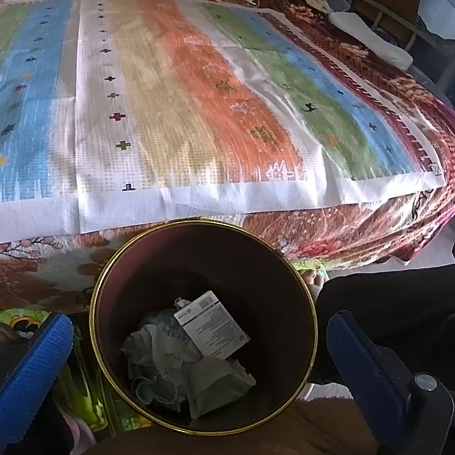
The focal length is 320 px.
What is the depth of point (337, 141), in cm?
46.9
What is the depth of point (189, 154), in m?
0.360
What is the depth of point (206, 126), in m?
0.395
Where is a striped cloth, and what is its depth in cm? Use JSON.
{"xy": [91, 105], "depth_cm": 38.3}
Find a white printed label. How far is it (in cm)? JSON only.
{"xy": [212, 315], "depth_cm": 45.6}
